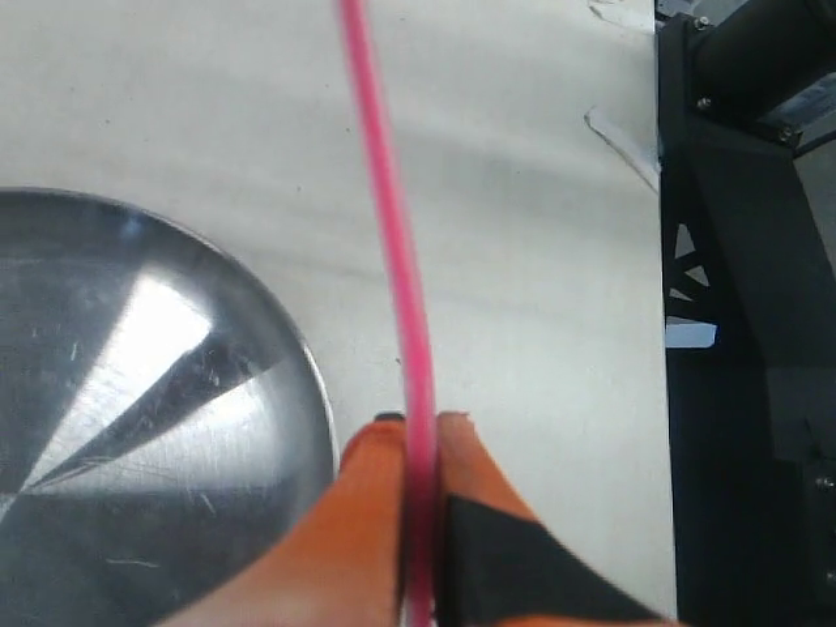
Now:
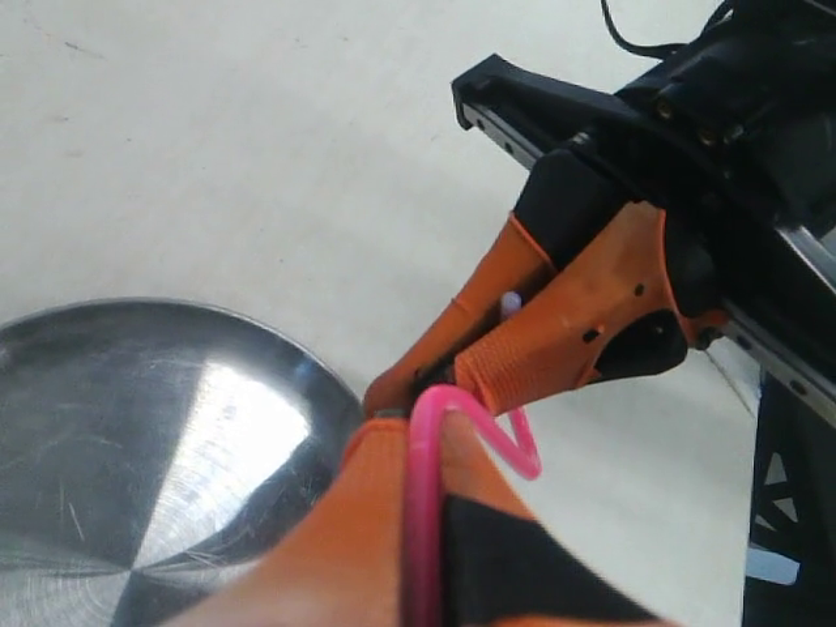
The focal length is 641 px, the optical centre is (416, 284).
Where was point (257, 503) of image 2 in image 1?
[148, 392]
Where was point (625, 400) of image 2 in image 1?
[526, 202]
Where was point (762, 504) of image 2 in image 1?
[673, 279]
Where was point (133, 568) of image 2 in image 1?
[20, 492]
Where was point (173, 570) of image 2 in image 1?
[65, 479]
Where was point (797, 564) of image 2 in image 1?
[714, 327]
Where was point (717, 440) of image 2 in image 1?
[623, 223]
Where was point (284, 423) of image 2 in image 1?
[156, 303]
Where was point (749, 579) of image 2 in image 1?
[668, 351]
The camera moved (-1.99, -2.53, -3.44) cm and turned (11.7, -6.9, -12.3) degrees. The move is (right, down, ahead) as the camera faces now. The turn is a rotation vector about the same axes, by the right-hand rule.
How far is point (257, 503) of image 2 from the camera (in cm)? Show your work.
Match in image 1: (148, 392)
Lens distortion: small
Corrected for the turn = (148, 392) rotated by (-11.7, 6.9, 12.3) degrees = (194, 471)
Parallax in x = 194 - 257 = -63 px
Pixels from centre = 194 - 416 = -222 px
Depth = (focal length * move right - pixels from centre * move ahead) / parallax = (641 * (-1.99) - (-222) * (-3.44)) / (-63) = (-1275.59 - 763.68) / (-63) = -2039.27 / (-63) = 32.4 cm
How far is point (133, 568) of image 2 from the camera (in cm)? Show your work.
Match in image 1: (20, 492)
Lens distortion: small
Corrected for the turn = (20, 492) rotated by (-11.7, 6.9, 12.3) degrees = (47, 542)
Parallax in x = 47 - 133 = -86 px
Pixels from centre = 47 - 416 = -369 px
Depth = (focal length * move right - pixels from centre * move ahead) / parallax = (641 * (-1.99) - (-369) * (-3.44)) / (-86) = (-1275.59 - 1269.36) / (-86) = -2544.95 / (-86) = 29.6 cm
